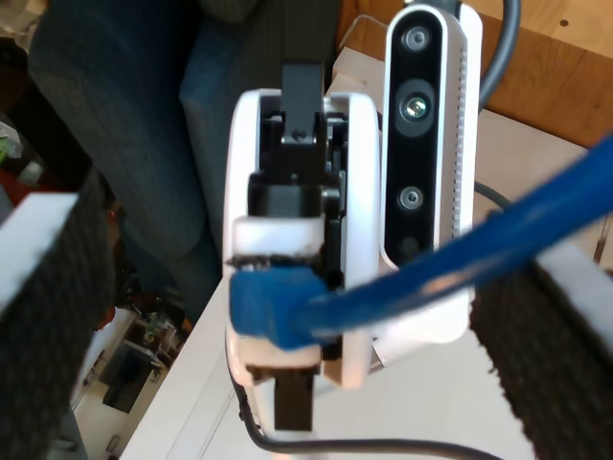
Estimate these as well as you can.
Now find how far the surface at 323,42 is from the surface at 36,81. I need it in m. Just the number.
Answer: 0.934
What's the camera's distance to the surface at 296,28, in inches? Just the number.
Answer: 52.8
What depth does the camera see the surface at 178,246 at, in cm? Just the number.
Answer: 148.1
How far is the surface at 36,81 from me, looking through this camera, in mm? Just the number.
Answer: 879
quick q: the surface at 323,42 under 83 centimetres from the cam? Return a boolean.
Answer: false
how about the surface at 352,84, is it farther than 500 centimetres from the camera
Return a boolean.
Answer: false
